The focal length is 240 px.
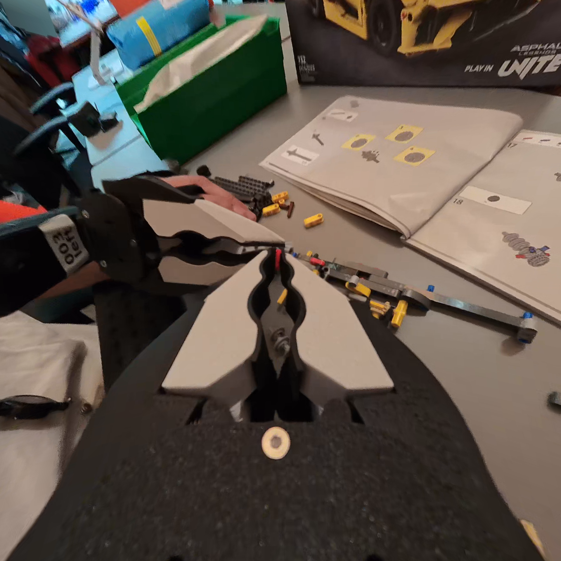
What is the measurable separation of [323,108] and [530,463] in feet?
1.60

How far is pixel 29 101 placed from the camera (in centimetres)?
164.8

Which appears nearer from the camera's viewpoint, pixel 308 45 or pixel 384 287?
pixel 384 287

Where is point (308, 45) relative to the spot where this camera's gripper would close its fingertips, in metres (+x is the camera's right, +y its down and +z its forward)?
(0.049, -0.385, 0.248)

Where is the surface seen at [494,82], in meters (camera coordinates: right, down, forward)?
(0.276, -0.256, 0.303)

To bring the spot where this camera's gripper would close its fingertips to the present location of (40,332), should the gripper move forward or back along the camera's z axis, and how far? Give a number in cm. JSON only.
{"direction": "forward", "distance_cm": 8.9}

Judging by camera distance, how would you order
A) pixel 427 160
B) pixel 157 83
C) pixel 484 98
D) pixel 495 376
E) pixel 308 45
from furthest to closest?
pixel 308 45
pixel 157 83
pixel 484 98
pixel 427 160
pixel 495 376

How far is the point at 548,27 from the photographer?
24.9 centimetres

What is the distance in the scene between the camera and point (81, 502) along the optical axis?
44mm

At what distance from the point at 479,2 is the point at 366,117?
145 millimetres

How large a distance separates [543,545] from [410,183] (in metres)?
0.28

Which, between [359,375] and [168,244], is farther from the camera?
[168,244]

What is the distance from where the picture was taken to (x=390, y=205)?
244mm

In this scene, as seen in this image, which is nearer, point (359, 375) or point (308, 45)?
point (359, 375)

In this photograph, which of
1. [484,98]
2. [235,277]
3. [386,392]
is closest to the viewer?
[386,392]

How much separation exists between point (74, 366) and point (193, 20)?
122.5 centimetres

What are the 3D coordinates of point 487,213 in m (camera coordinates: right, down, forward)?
(0.197, -0.064, 0.224)

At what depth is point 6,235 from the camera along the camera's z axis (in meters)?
0.13

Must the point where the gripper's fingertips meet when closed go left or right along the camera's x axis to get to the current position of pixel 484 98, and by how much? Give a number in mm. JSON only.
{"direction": "right", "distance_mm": 264}

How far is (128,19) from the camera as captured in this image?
81.6cm

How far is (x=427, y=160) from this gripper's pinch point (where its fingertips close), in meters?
0.24

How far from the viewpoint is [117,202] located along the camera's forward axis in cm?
16.6

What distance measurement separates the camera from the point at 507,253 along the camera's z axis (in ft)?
0.66

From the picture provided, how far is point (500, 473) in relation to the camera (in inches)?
5.77

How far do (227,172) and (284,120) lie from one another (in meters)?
0.15

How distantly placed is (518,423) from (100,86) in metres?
1.50

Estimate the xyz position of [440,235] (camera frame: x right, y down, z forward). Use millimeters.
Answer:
(155, -44, 228)
